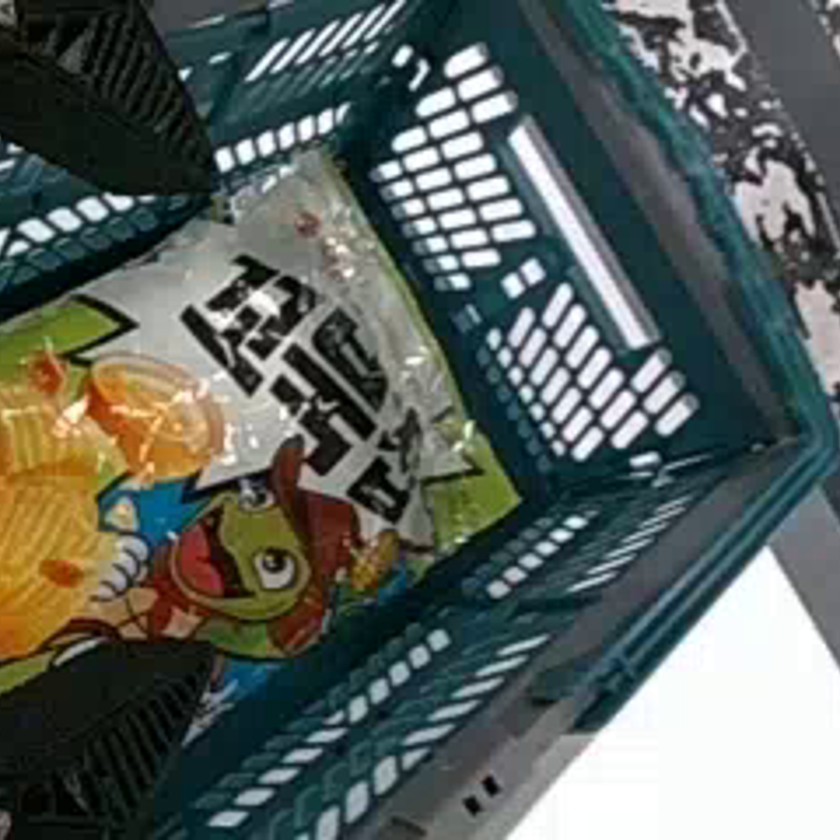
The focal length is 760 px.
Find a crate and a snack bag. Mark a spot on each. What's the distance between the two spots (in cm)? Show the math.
Crate: at (404, 61), depth ≈ 28.1 cm
Snack bag: at (187, 463), depth ≈ 23.8 cm
Difference across the image ≈ 16.0 cm
Depth difference = 28.1 - 23.8 = 4.3 cm
Distance = √(difference across the image² + depth difference²) = √(16.0² + 4.3²) = 16.6 cm
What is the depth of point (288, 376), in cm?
26.3
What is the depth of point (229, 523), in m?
0.244
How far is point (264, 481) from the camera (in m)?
0.252
